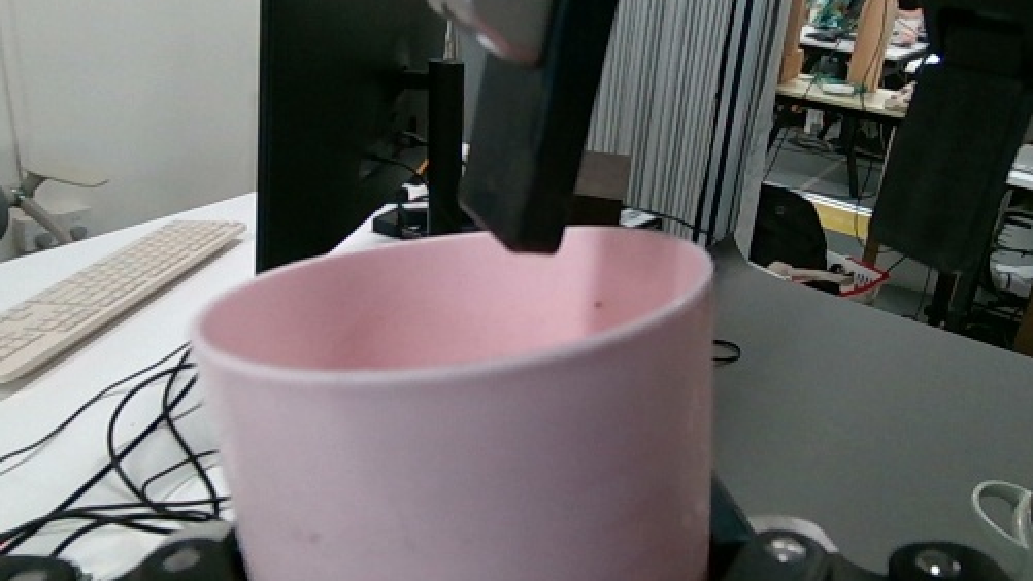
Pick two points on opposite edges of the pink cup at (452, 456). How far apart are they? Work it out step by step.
True size ≈ 5.9 cm
Opposite edges: (223, 456), (712, 456)
Size in pixels = 712 - 223 = 489 px
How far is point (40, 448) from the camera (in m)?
0.733
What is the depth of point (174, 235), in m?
1.158
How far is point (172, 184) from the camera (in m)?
2.423
